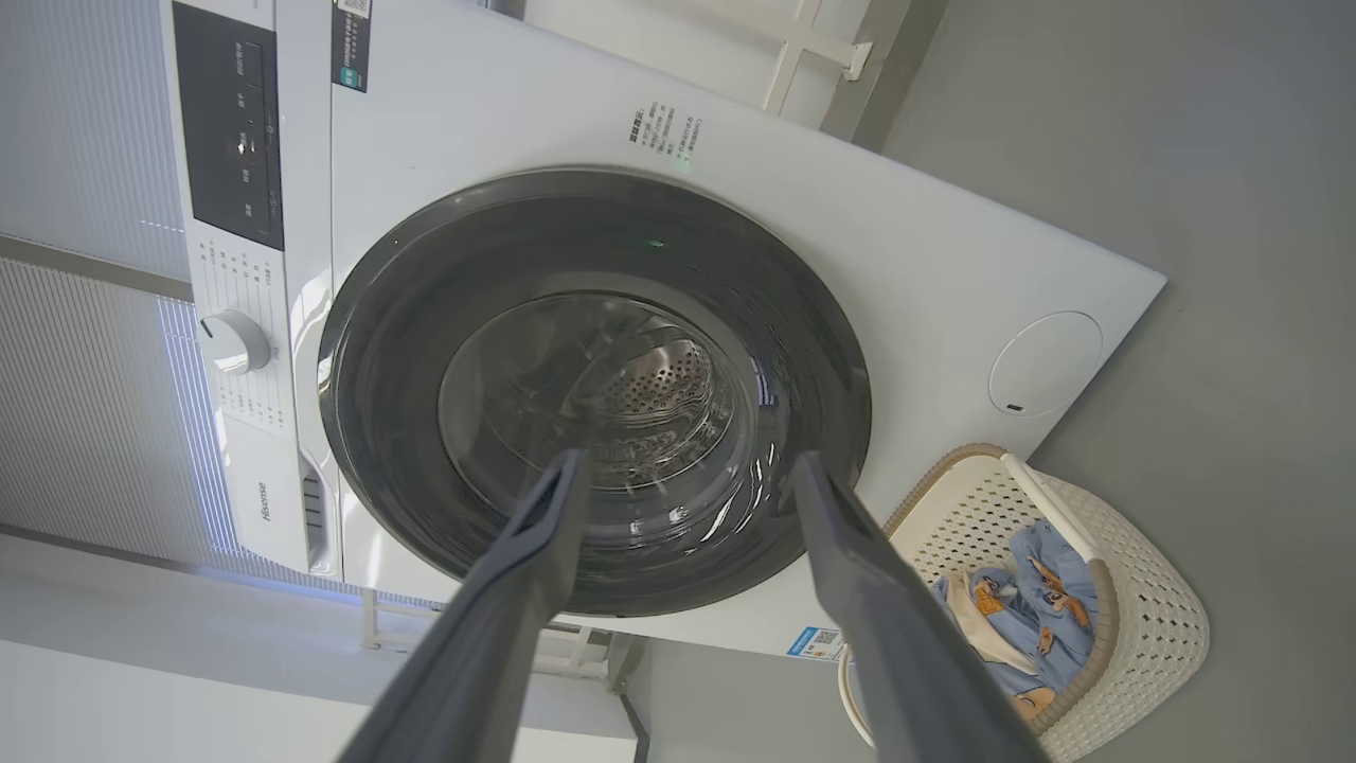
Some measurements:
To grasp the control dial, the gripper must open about 5 centimeters.
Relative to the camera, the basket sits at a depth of 50 centimeters.
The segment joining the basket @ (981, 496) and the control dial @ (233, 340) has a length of 68 centimeters.
